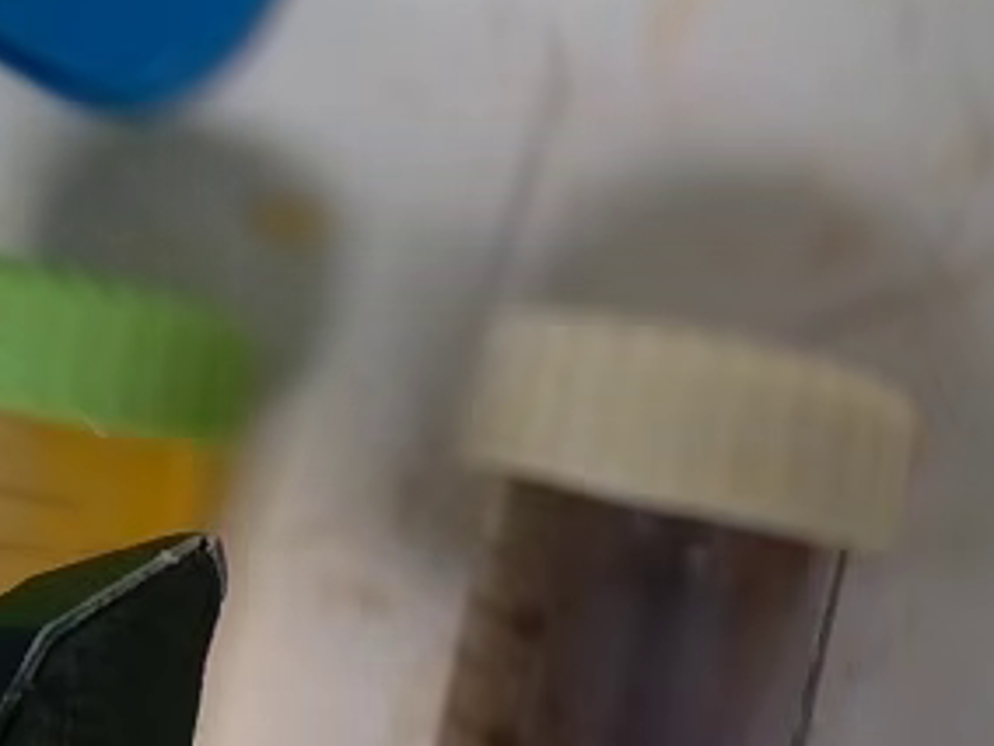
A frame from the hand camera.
- In this gripper camera view, is the cream cap located at column 673, row 422 too wide to fit between fingers that open to 1 in? True or false?
= False.
- Centring the cream cap located at column 673, row 422 horizontally in the frame: does it need to travel right or left?
= left
